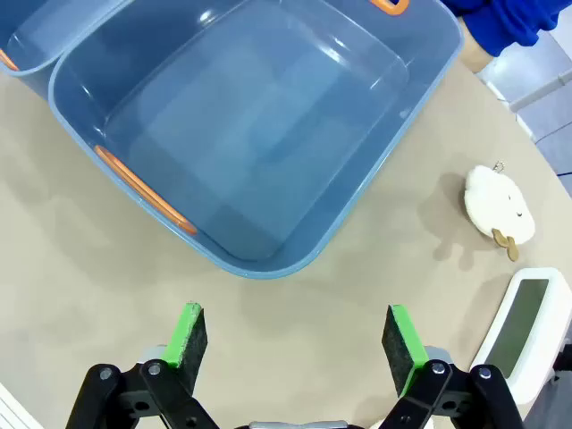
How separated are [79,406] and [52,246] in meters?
0.208

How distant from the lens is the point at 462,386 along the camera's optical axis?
0.267ft

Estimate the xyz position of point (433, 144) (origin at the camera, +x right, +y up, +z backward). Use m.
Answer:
(0.143, 0.074, -0.288)

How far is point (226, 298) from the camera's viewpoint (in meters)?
0.242

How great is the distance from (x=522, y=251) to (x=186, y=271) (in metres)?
0.346

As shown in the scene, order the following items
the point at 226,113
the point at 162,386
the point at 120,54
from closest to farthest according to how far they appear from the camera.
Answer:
the point at 162,386 < the point at 120,54 < the point at 226,113

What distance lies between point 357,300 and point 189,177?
0.168 m

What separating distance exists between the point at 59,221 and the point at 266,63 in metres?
0.226

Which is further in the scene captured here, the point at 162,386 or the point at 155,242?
the point at 155,242

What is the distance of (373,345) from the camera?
0.257m

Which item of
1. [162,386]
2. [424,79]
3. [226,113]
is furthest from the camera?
[226,113]

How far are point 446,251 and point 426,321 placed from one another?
0.067m

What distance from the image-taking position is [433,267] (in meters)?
0.274

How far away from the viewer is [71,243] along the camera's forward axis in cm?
22.5

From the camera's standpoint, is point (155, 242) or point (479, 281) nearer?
point (155, 242)

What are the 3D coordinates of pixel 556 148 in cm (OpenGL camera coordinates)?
(144.6, 38.7, -127.7)

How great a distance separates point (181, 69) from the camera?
0.251 meters

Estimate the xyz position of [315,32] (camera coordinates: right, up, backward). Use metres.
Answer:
(0.027, 0.181, -0.276)

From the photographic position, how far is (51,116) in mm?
231

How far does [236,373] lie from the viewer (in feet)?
0.776

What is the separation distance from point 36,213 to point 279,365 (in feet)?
0.803

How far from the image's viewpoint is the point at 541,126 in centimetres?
126.7
